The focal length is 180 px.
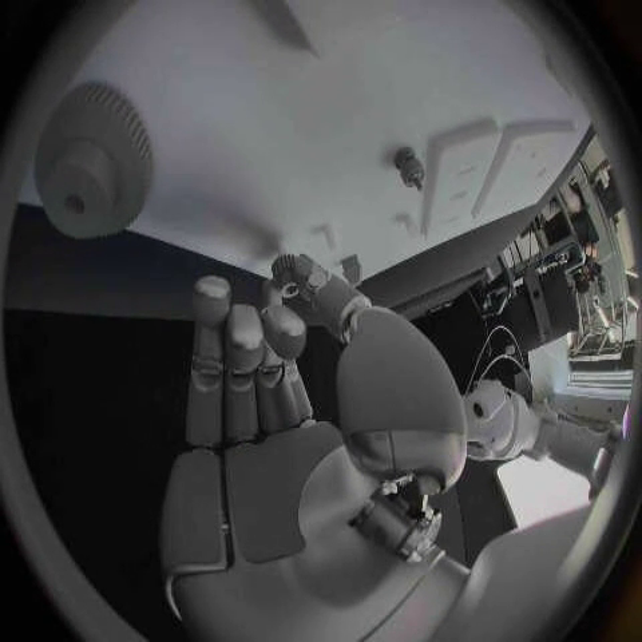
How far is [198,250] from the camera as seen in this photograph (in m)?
0.109

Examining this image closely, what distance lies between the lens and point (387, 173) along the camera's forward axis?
94 mm

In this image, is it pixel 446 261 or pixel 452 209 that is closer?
pixel 452 209

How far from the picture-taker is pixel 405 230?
165 millimetres

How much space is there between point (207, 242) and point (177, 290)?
0.248 feet

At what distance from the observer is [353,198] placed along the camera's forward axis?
111mm

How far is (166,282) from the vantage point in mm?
127

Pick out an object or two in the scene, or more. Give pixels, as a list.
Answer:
- grey gear (90,159)

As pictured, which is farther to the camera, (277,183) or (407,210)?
(407,210)

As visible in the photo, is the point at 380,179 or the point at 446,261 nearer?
the point at 380,179

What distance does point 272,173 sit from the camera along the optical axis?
0.259 feet

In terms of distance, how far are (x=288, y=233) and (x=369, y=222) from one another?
2.73 inches

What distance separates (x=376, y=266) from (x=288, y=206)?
6.77 inches

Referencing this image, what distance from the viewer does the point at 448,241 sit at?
0.221 meters

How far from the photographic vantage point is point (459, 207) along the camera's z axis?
0.133 meters

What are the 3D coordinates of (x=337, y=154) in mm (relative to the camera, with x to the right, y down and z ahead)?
(12, -69, 78)

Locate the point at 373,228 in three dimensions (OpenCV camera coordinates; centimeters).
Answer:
(5.2, -6.7, 15.0)
